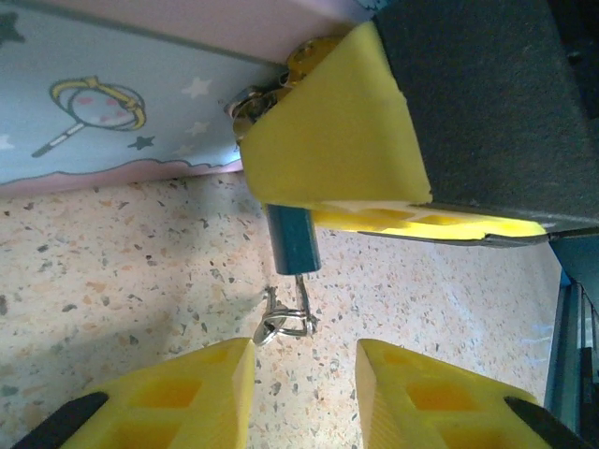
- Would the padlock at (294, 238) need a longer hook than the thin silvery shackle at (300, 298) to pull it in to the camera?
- no
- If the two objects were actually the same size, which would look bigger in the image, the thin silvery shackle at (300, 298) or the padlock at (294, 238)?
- the padlock
